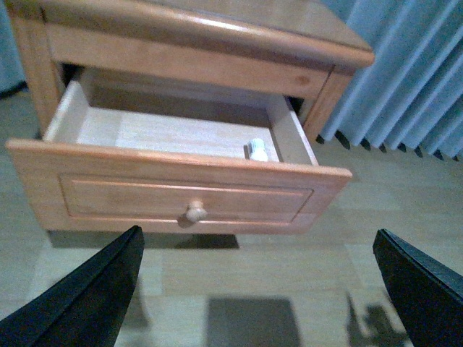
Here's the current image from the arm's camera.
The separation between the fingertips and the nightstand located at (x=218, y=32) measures 311 mm.
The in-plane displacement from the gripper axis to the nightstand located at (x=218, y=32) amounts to 24 mm left and 48 mm up.
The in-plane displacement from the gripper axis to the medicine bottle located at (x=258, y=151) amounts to 34 mm right and 119 mm down.
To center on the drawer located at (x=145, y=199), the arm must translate left.
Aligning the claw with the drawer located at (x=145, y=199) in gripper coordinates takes 99 mm left and 103 mm down.
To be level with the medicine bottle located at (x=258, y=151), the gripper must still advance 330 mm.
